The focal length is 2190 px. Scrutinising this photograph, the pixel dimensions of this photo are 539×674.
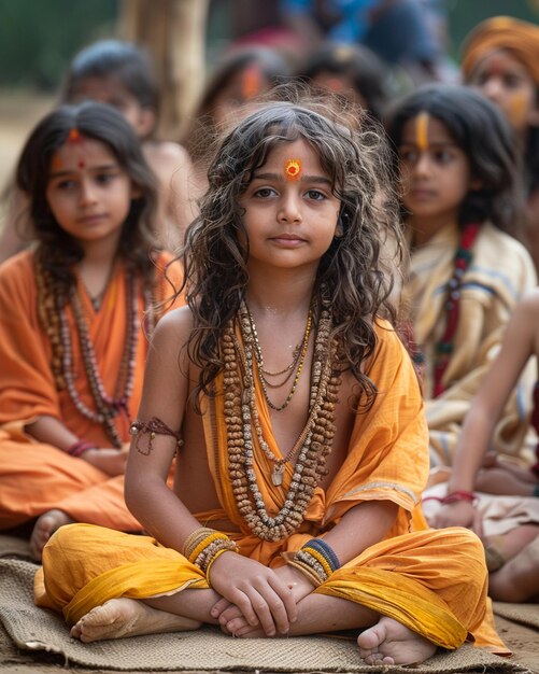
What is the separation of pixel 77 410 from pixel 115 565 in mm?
2400

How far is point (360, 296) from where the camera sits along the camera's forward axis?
609 centimetres

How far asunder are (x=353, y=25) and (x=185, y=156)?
873cm

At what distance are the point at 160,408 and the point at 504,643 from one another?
1.14 m

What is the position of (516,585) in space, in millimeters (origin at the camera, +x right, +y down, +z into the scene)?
(765, 767, 6761)

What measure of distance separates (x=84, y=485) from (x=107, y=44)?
16.4 ft

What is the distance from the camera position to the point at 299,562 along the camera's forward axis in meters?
5.59

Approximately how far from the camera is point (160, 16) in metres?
16.9

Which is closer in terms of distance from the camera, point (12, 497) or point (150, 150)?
point (12, 497)

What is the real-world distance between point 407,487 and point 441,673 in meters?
0.63

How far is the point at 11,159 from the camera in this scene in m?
25.7

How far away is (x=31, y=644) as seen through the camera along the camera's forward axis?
17.1 ft

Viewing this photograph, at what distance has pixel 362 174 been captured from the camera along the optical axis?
20.1ft

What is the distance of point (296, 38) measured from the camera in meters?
20.7

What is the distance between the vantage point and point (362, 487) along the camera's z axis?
5.83 m

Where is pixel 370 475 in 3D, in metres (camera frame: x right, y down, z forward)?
(0.27, 0.37, 5.87)

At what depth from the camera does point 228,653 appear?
5.28 meters

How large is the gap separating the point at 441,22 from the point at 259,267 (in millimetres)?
15290

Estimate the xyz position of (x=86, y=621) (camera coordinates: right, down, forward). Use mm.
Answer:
(-440, 685, 5260)

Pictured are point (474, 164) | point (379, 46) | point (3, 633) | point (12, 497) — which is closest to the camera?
point (3, 633)

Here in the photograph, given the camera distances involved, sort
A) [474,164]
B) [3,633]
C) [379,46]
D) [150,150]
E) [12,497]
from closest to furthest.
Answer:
[3,633]
[12,497]
[474,164]
[150,150]
[379,46]

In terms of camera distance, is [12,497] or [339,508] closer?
[339,508]

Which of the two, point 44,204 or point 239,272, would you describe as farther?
point 44,204
